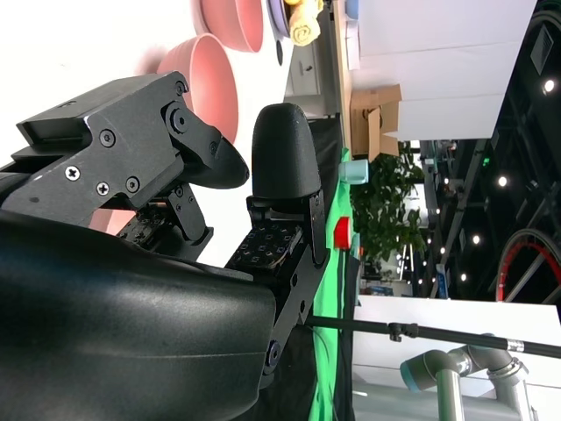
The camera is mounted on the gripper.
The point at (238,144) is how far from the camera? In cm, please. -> Depth: 56.3 cm.
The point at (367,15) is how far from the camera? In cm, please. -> Depth: 190.2 cm.
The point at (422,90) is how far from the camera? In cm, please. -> Depth: 216.4 cm.
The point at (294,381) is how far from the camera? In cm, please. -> Depth: 84.3 cm.
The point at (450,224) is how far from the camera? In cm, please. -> Depth: 481.3 cm.
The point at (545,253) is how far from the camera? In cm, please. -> Depth: 336.6 cm.
